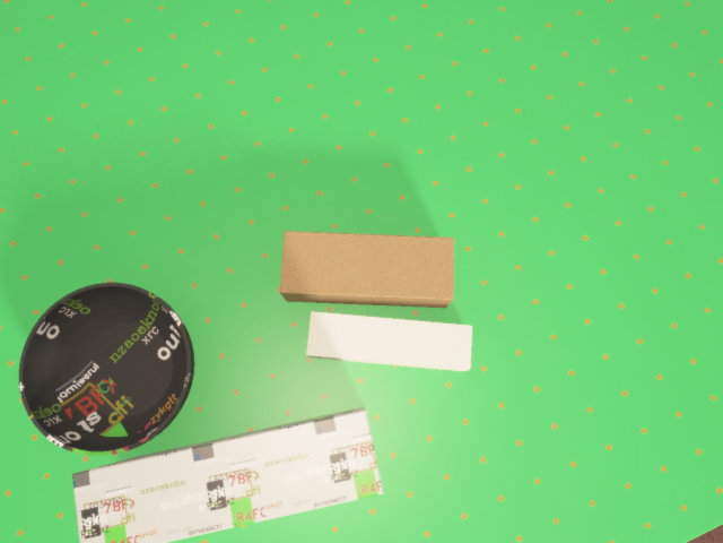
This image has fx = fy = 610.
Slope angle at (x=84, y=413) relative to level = 38°
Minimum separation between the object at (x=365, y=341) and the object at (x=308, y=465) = 2.9 centimeters
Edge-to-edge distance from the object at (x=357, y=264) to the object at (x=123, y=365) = 6.2 centimeters
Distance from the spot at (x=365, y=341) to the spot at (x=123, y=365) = 16.2 centimeters
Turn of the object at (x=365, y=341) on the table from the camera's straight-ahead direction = 86°
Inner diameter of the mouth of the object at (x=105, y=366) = 10.0 centimeters
